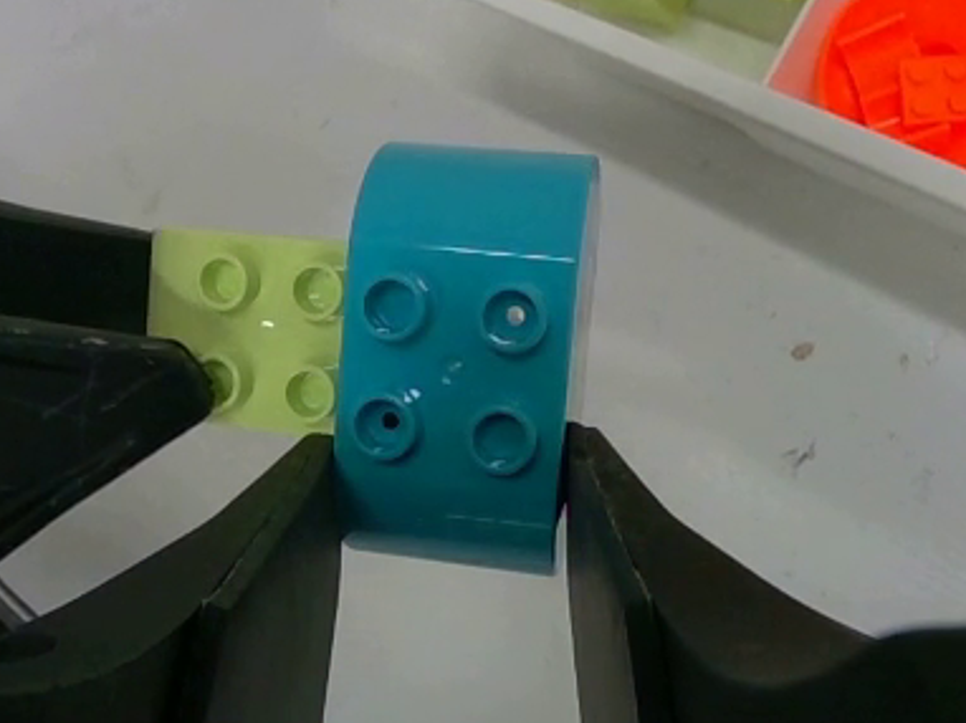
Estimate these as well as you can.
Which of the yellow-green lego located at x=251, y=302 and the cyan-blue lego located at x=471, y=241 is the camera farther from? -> The yellow-green lego
